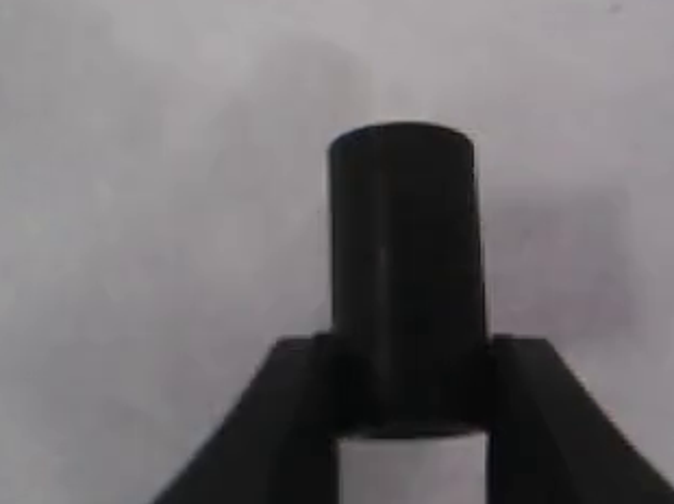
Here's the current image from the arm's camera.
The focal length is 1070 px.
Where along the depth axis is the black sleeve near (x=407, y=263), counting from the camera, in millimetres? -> 122
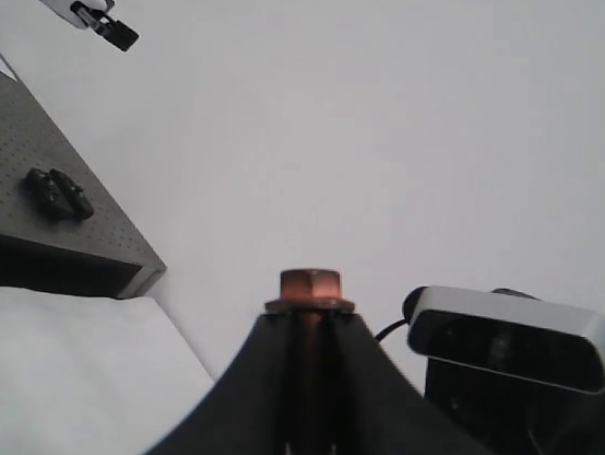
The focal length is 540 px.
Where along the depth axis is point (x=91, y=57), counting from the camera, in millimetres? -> 1120
